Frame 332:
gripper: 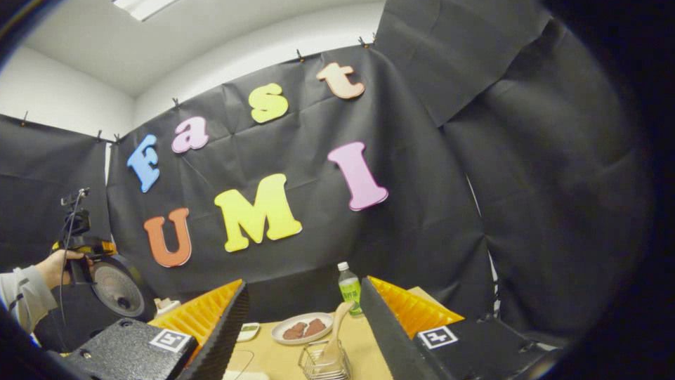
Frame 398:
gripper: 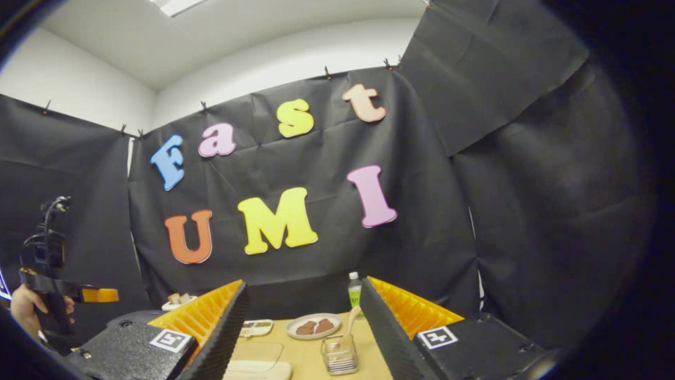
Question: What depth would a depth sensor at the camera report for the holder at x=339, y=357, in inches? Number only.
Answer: 14.4

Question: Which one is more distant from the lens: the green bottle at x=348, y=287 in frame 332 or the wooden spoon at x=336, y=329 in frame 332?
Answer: green bottle

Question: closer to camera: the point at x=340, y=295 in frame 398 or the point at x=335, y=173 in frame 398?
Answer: point at x=340, y=295 in frame 398

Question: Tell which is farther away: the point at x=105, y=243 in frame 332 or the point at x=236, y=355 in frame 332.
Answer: point at x=236, y=355 in frame 332

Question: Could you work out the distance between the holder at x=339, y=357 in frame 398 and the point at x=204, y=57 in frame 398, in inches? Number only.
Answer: 111.4

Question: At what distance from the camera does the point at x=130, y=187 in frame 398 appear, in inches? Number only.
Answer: 37.7

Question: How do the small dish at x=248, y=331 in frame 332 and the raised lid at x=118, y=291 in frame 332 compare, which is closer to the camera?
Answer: raised lid

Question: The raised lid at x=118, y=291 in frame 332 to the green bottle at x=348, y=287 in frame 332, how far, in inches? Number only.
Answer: 26.1

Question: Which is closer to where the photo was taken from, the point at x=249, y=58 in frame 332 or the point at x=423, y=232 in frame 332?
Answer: point at x=423, y=232 in frame 332

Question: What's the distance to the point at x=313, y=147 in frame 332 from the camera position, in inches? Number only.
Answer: 37.7

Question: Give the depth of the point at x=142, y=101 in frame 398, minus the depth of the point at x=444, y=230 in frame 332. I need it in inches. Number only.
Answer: 30.5

